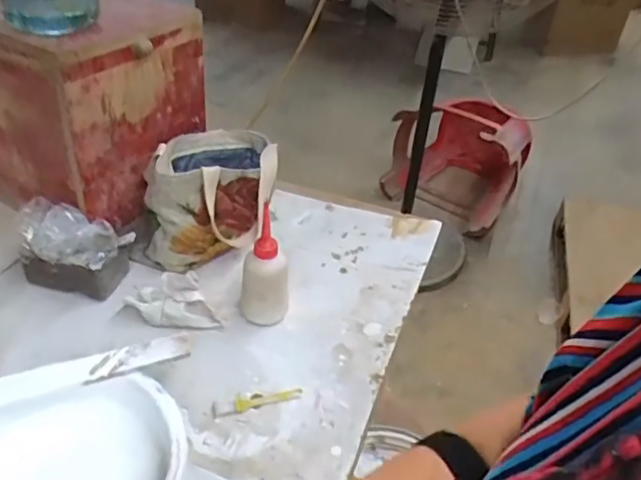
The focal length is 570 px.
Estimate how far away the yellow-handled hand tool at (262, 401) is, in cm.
65.5
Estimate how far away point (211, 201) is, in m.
0.779
